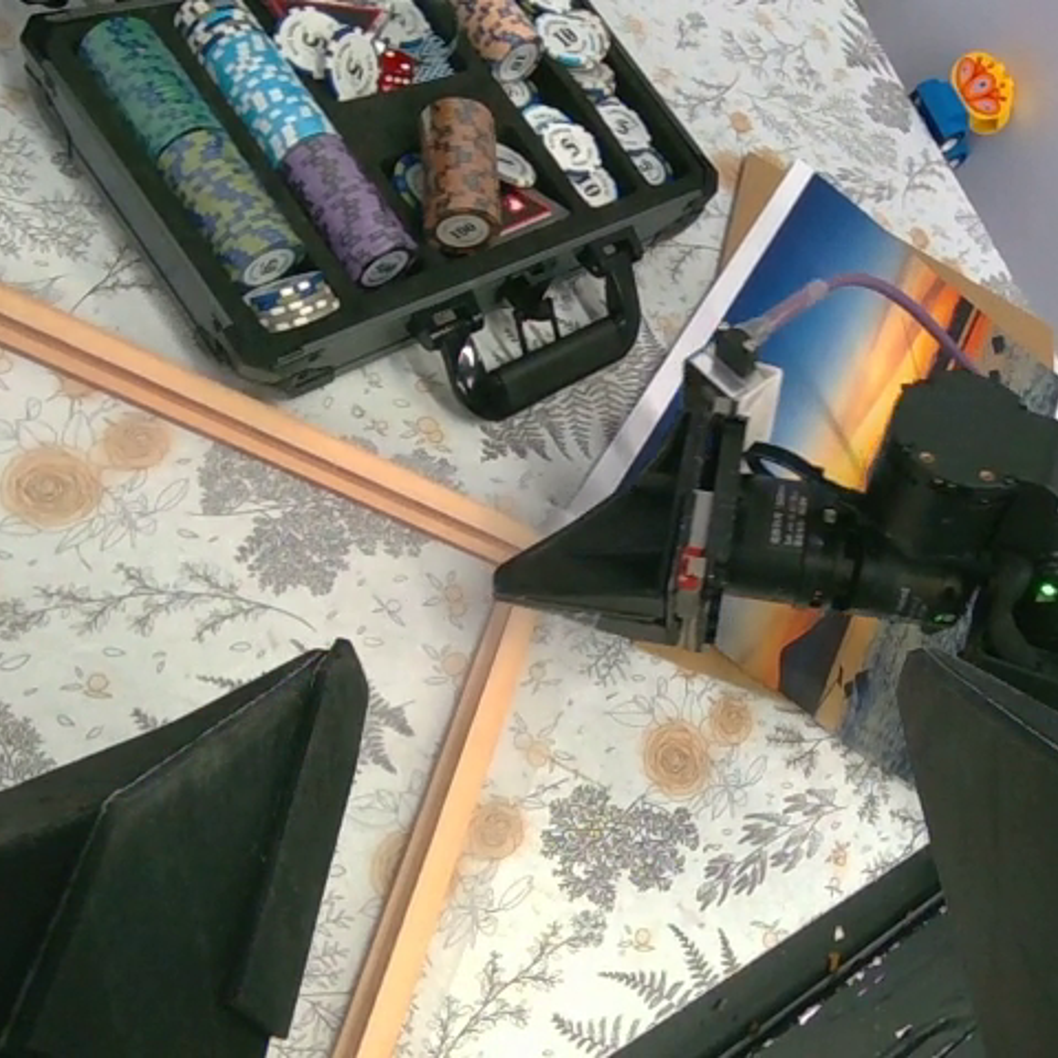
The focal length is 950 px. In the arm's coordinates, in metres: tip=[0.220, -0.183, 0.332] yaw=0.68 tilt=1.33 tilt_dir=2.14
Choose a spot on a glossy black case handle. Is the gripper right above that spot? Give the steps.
Glossy black case handle: at (505, 386)
Spot straight below the gripper: (319, 860)
Offset right in the image: about 0.058 m
Offset up in the image: about 0.247 m
Image right, in the arm's axes = (cos(yaw), sin(yaw)) = (cos(0.68), sin(0.68)) = (0.778, 0.629)
Image up, in the arm's axes = (-sin(yaw), cos(yaw)) = (-0.629, 0.778)
Move = offset right * image right + offset up * image up = 0.058 * (0.778, 0.629) + 0.247 * (-0.629, 0.778) = (-0.110, 0.229) m
Target = tip + move = (0.220, -0.183) + (-0.110, 0.229) = (0.110, 0.046) m
Distance to move = sqrt((-0.110)^2 + 0.229^2) = 0.254 m
Lined up (within 0.02 m)? 0.254 >= 0.02, so no
